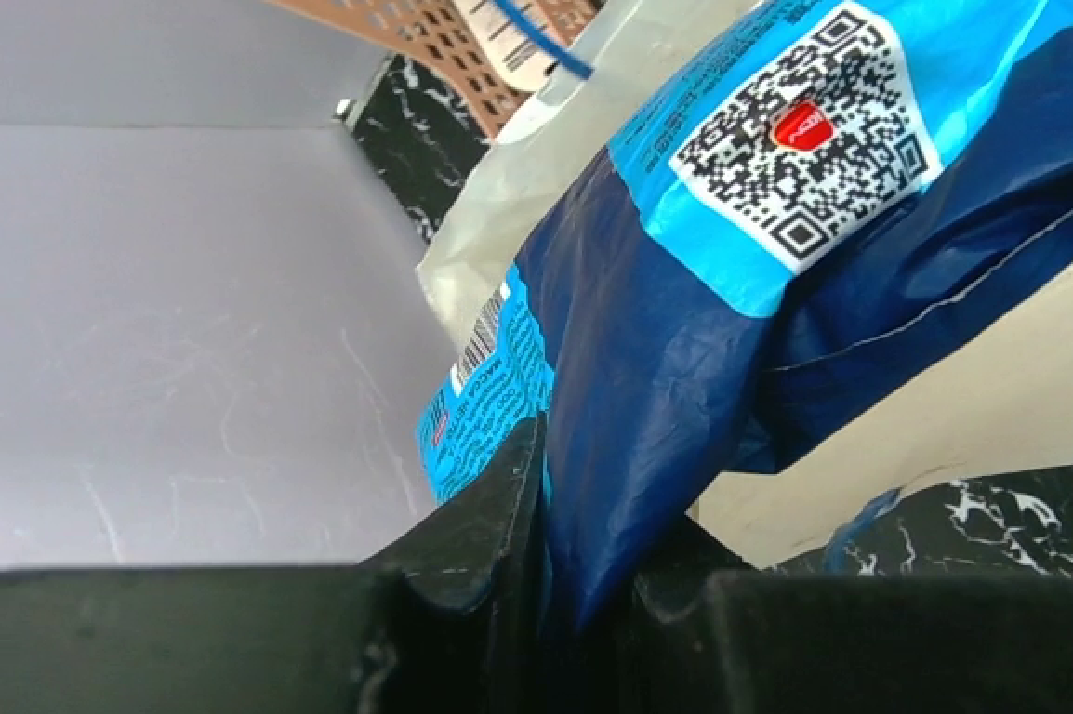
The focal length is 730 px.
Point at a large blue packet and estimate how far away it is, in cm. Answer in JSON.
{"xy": [886, 157], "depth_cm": 8.0}
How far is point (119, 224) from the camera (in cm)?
51.1
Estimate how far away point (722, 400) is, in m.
0.08
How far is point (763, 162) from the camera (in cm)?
8.3
